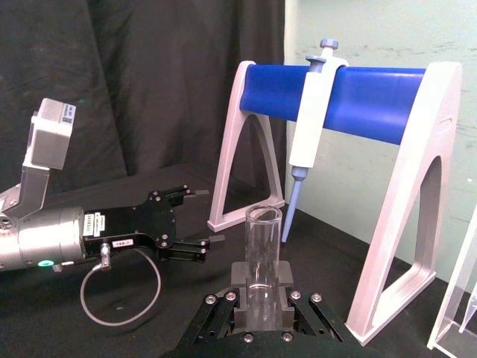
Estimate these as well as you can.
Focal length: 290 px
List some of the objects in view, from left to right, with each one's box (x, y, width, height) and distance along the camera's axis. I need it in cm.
1. white and blue pipette: [282, 39, 66, 203], 30.6 cm
2. clear acrylic box: [427, 206, 50, 152], 30.2 cm

